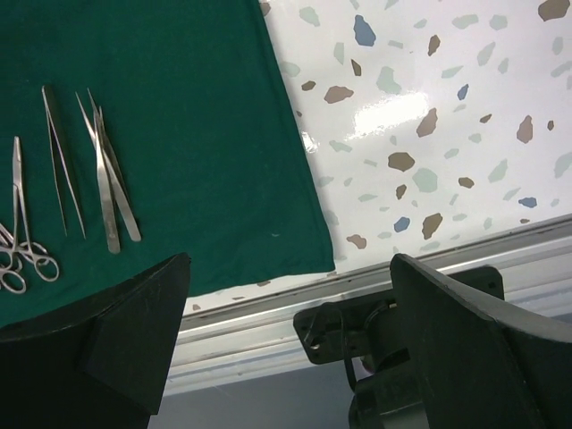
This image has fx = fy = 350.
[request] What is the distance that the fingertips are from the tweezers at pixel <58, 147>? Report lengths in inches. Leave out the unit.
[reply] 9.6
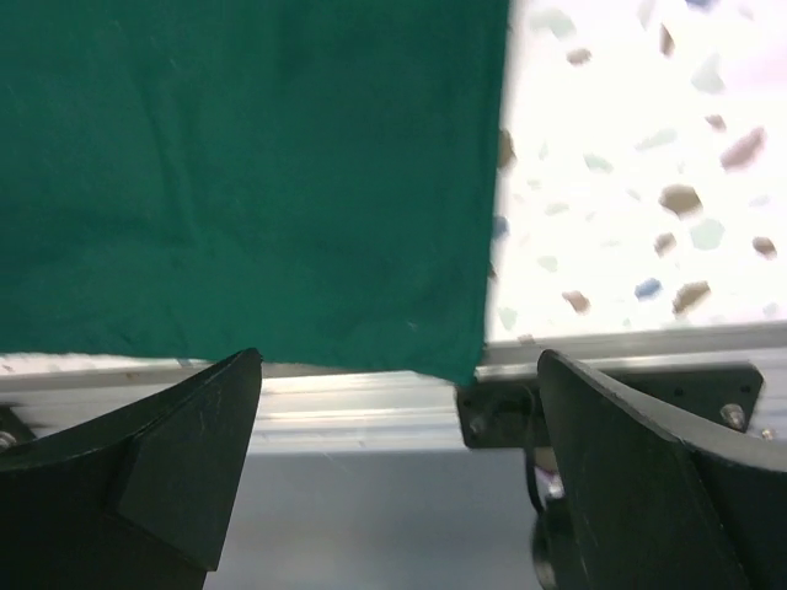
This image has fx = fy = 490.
[request] What is the distance that the fingertips are from the green cloth at pixel <234, 175>? Report lengths in inches. Leave out the unit.
[reply] 6.8
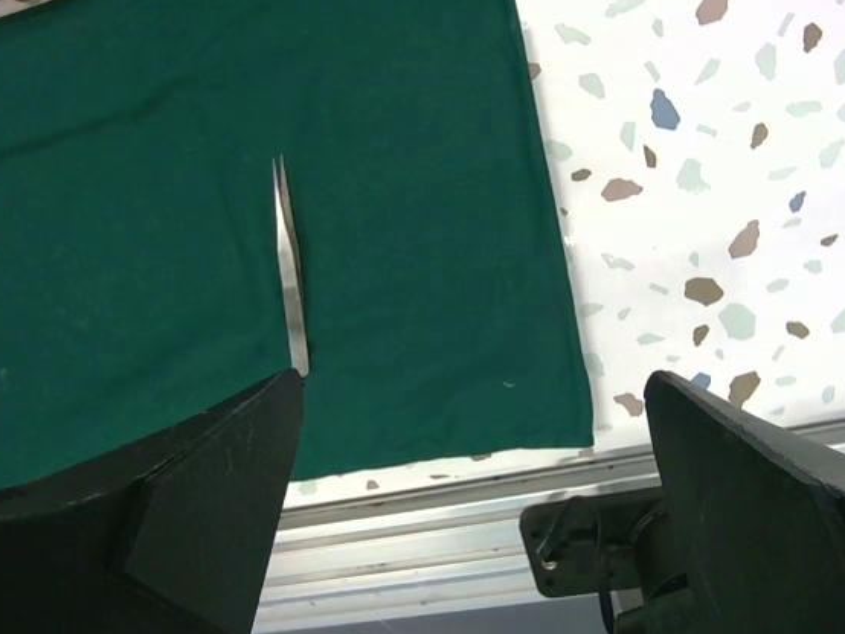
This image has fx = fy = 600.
[request] What is the distance that the fingertips are from the cloth at pixel <142, 98>? Report lengths in inches. Leave out the unit.
[reply] 11.2
